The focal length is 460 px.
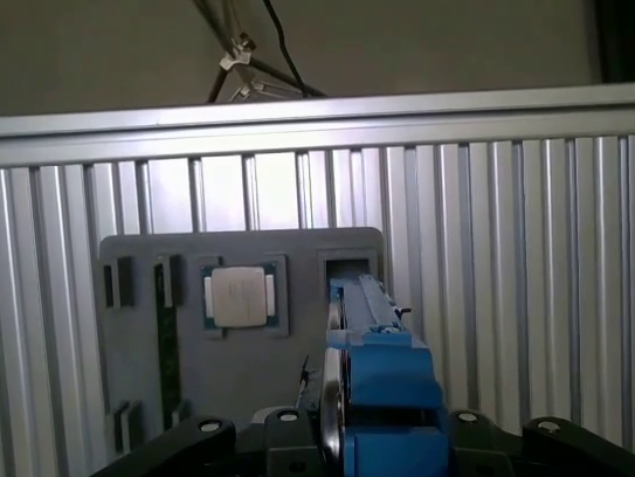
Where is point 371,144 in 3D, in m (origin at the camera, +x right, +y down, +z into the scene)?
(0.040, -0.069, 0.338)

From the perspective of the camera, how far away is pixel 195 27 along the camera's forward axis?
1.109 meters

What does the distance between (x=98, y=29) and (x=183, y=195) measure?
1.007 m

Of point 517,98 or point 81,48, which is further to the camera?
point 81,48

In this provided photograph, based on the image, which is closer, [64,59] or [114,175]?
[114,175]

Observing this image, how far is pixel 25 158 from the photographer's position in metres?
0.341

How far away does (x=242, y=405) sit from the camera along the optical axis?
1.116 ft

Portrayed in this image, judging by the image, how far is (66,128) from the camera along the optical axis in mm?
339

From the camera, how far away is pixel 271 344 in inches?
13.23

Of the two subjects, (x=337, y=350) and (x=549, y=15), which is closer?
(x=337, y=350)

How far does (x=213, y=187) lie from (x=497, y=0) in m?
1.066

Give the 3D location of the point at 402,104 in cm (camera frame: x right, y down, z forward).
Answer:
(6.3, -9.8, 33.5)

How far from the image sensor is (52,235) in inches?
13.52

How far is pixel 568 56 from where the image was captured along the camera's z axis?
1096 mm

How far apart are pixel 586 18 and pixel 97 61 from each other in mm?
1195

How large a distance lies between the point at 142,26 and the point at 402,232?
3.431 feet

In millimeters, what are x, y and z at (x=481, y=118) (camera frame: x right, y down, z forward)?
(122, -89, 338)

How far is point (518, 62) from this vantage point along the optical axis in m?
1.098

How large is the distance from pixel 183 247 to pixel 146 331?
6.8cm

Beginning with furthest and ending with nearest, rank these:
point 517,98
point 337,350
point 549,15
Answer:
point 549,15 → point 517,98 → point 337,350

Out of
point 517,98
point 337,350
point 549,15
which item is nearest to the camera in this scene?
point 337,350

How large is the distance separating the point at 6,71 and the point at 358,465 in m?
1.367

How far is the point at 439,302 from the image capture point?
34.2 cm
